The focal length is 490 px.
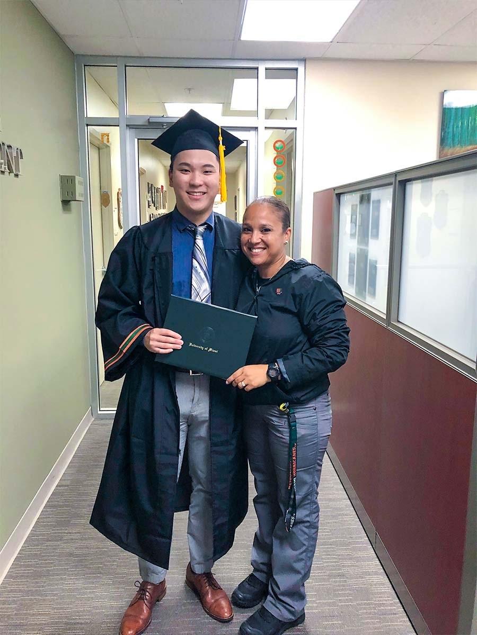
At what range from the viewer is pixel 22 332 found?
2211 millimetres

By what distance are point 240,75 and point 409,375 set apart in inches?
99.7

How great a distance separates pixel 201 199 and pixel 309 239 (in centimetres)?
210

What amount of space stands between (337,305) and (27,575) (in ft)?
5.50

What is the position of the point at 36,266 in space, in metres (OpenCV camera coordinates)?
(-1.00, -0.25, 2.41)

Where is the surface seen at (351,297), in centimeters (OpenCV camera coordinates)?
(64, -11, 276)

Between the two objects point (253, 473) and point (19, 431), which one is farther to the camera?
point (19, 431)

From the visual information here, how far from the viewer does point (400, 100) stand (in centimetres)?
340

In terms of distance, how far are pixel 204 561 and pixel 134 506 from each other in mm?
370

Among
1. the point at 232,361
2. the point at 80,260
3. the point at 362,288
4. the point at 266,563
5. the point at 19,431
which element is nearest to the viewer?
the point at 232,361

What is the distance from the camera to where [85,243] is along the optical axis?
3410mm

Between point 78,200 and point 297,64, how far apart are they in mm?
1727

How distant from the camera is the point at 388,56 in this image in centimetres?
325

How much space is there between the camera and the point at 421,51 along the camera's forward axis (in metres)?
3.12

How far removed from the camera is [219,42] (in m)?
2.96

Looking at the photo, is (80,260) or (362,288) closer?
(362,288)

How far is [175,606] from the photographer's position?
1845 millimetres

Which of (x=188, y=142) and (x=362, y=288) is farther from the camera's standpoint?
(x=362, y=288)

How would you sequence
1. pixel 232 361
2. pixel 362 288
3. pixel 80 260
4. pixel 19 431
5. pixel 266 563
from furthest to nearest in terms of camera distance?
pixel 80 260 > pixel 362 288 > pixel 19 431 > pixel 266 563 > pixel 232 361

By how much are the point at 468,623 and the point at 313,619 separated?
24.3 inches

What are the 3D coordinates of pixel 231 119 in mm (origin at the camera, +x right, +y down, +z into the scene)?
(-49, -1368, 3369)

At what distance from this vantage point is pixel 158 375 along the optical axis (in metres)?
1.59

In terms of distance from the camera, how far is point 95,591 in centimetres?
192
